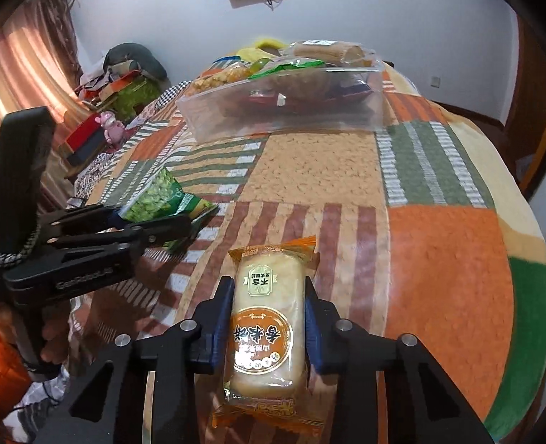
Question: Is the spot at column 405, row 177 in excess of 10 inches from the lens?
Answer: Nope

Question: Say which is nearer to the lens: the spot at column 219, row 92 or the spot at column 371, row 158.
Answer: The spot at column 371, row 158

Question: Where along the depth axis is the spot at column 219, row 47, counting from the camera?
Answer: ~48.7 inches

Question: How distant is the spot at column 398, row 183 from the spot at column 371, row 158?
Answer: ~1.6 inches

